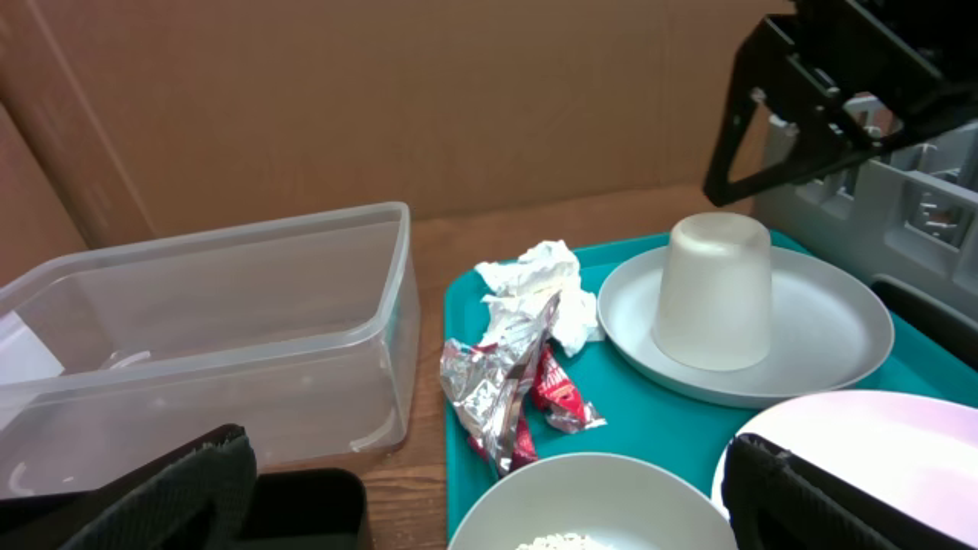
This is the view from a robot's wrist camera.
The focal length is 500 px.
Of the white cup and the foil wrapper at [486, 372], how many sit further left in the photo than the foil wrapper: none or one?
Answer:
none
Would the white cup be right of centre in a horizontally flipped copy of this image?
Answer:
no
